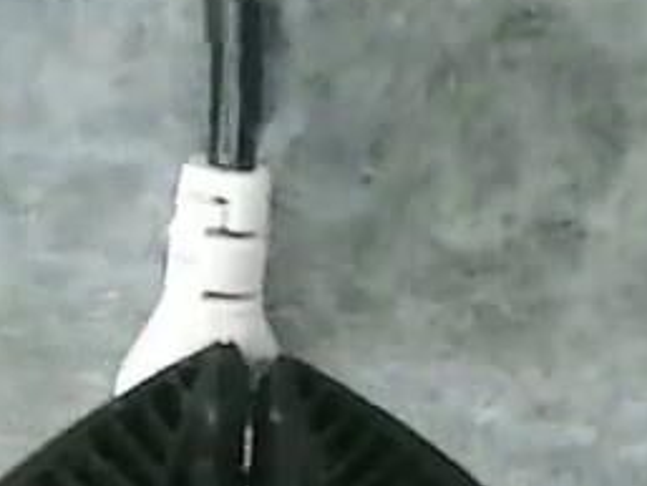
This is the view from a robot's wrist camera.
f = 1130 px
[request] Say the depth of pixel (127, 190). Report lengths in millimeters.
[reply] 120 mm
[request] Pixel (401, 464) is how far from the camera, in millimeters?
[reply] 108 mm
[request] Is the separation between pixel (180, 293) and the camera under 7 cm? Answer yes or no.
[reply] no
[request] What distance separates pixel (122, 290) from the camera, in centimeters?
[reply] 12.6 cm
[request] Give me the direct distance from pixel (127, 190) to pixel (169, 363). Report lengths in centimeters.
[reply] 1.9 cm
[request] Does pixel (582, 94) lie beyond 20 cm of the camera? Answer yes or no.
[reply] no
